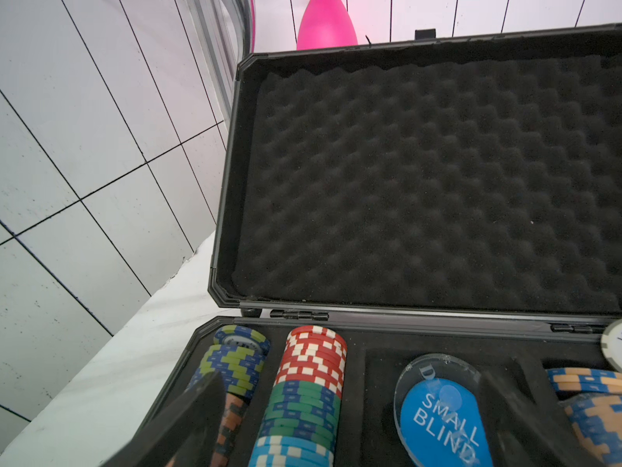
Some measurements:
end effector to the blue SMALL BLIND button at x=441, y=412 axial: 2.0 centimeters
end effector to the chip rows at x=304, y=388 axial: 1.6 centimeters
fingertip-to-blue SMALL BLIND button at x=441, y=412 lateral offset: 5.3 centimeters to the right
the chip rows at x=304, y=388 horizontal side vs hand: left
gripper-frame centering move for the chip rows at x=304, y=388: 1.7 centimeters to the left and 2.8 centimeters down
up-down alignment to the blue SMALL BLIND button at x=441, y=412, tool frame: 5.2 centimeters down
